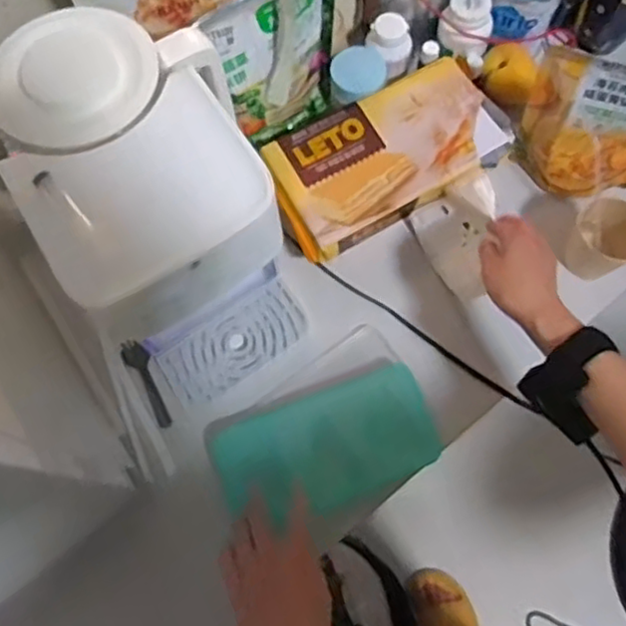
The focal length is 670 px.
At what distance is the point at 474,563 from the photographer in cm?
129.0

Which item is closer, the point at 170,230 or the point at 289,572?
the point at 170,230

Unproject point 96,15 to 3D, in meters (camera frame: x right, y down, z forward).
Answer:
(-0.171, -0.237, 0.512)

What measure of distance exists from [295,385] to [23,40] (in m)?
0.404

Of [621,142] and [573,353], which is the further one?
[621,142]

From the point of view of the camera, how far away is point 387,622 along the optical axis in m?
1.059

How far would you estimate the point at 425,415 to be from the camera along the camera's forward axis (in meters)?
0.681

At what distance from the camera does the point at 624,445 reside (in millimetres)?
490

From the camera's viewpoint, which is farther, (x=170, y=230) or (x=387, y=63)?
(x=387, y=63)

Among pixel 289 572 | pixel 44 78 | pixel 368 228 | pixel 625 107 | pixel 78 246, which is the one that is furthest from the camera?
pixel 368 228

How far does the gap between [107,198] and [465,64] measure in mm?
478

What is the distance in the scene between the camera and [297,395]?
0.709 metres

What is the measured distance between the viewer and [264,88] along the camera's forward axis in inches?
27.77

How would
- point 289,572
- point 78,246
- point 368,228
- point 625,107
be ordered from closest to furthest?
point 78,246 < point 289,572 < point 625,107 < point 368,228

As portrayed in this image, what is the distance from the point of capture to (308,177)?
717 mm

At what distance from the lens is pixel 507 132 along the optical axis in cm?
73.6

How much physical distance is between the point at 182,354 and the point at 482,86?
455 mm

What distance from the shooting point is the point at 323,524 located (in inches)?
26.45

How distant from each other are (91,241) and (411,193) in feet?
1.216

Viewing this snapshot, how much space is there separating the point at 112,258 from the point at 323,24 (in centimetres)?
39.6

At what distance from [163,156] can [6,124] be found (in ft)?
0.418

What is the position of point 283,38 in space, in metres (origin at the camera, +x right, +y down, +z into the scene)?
(-0.030, -0.282, 0.656)

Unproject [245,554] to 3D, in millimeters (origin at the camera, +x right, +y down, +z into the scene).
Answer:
(-52, 187, 582)
